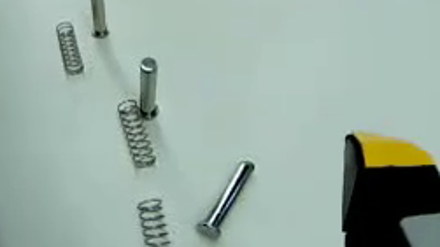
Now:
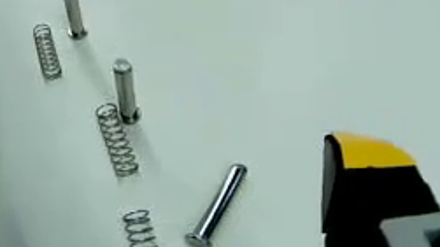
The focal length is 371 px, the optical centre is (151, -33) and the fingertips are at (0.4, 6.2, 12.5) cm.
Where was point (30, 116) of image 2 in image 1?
[52, 109]
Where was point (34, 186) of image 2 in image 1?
[54, 174]
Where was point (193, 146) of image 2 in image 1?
[206, 141]
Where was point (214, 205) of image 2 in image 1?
[223, 198]
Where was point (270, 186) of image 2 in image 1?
[277, 182]
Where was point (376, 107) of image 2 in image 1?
[379, 115]
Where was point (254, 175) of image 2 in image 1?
[260, 172]
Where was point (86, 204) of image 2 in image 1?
[104, 192]
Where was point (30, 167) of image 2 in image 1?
[51, 156]
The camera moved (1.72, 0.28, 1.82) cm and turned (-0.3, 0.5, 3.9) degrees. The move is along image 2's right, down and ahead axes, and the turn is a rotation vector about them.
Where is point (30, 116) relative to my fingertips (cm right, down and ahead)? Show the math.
Match in image 1: (52, 109)
Lens distortion: too large to triangulate
Depth by eye: about 24.2 cm
Right of the camera: about -8.7 cm
Down from the camera: about 10.7 cm
From the fingertips = (right, down, depth) - fingertips = (-8.7, 10.7, 24.2) - (0.4, 6.2, 12.5) = (-9.1, 4.5, 11.7) cm
Between the fingers? no
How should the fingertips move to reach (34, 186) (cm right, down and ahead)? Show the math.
Match in image 1: (54, 174)
Lens distortion: too large to triangulate
Depth by eye: about 19.7 cm
Right of the camera: about -7.5 cm
Down from the camera: about 13.9 cm
From the fingertips = (right, down, depth) - fingertips = (-7.5, 13.9, 19.7) - (0.4, 6.2, 12.5) = (-7.9, 7.7, 7.2) cm
Between the fingers? no
